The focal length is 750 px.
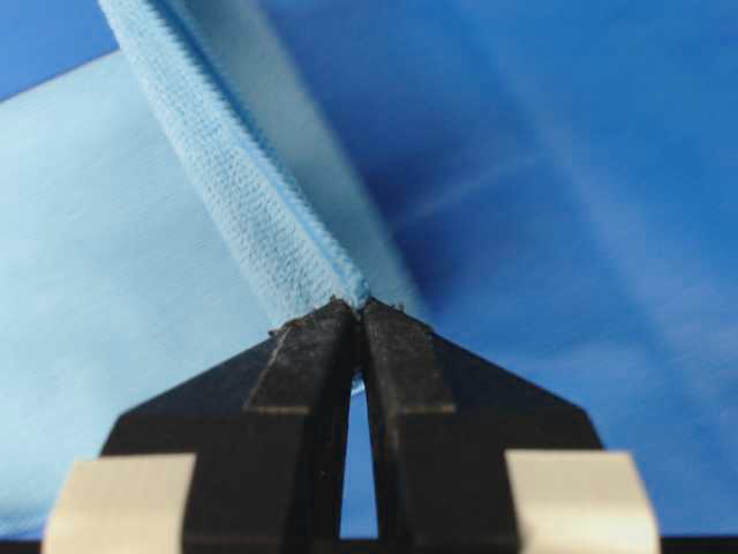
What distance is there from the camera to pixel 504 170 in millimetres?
249

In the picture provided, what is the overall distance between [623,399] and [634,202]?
0.212 feet

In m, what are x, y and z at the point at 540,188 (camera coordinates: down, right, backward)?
(-0.033, 0.058, -0.248)

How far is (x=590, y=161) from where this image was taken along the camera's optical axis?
0.249 m

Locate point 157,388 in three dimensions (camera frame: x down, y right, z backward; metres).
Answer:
(0.032, -0.065, -0.236)

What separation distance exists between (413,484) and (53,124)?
0.708 ft

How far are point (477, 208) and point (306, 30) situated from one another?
0.083 meters

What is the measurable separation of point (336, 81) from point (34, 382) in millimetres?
138

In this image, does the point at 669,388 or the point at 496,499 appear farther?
the point at 669,388

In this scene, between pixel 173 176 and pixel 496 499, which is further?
pixel 173 176

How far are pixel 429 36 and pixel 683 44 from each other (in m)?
0.086

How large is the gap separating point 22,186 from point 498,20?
0.167 m

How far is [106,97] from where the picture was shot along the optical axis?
246mm

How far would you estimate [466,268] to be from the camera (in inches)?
9.63

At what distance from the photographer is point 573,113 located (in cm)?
25.1

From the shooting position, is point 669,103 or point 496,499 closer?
point 496,499

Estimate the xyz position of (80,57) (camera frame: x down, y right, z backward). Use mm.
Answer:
(-76, -94, -247)

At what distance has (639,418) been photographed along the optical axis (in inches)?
9.40

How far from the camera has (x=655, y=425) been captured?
0.238 metres

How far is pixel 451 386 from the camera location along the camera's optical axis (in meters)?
0.093

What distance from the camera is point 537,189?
248 millimetres
